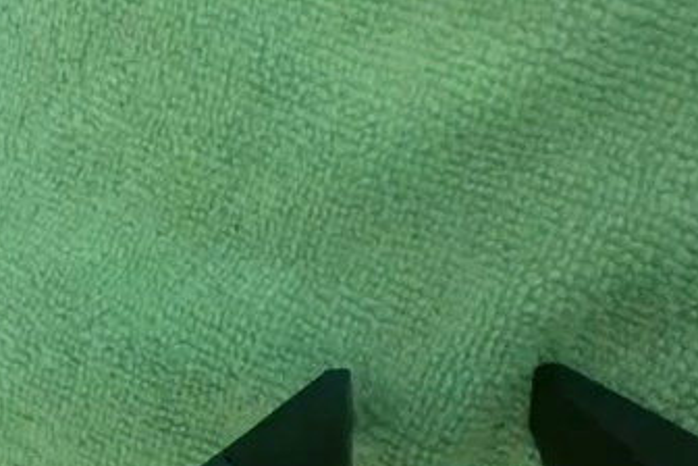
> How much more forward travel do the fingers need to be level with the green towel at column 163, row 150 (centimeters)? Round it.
That'd be 2 cm.
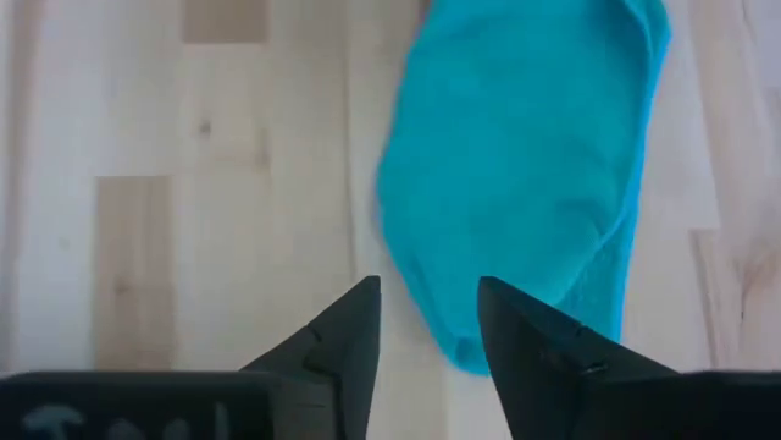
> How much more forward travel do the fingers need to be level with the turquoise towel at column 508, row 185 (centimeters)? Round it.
That'd be 12 cm.
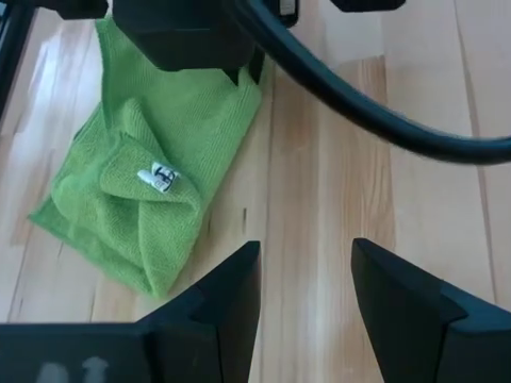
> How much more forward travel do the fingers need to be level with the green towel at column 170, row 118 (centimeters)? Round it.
That'd be 16 cm.
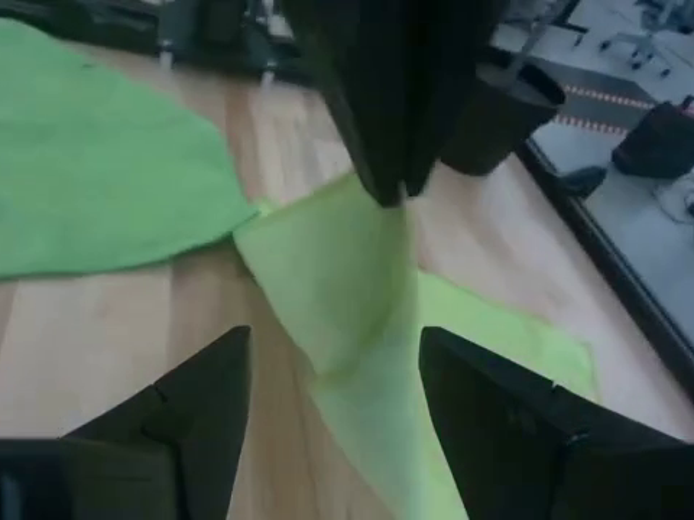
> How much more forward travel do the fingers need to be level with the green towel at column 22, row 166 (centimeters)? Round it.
That'd be 24 cm.
